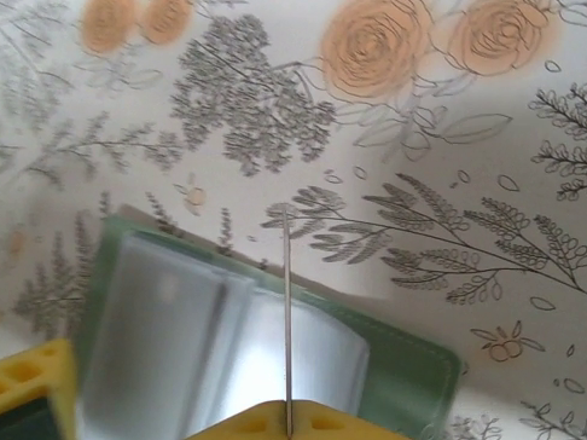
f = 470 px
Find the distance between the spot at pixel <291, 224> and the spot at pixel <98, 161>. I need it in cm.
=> A string stretched from the spot at pixel <291, 224> to the spot at pixel <98, 161> would measure 11.4 centimetres.
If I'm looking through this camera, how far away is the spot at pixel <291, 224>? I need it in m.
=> The spot at pixel <291, 224> appears at a camera distance of 0.177 metres.
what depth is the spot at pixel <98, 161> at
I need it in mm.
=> Seen from the camera, the spot at pixel <98, 161> lies at a depth of 231 millimetres.
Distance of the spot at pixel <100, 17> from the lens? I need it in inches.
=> The spot at pixel <100, 17> has a depth from the camera of 9.6 inches.
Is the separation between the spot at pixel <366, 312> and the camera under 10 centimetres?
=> no
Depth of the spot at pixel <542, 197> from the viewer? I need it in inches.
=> The distance between the lens and the spot at pixel <542, 197> is 5.5 inches.
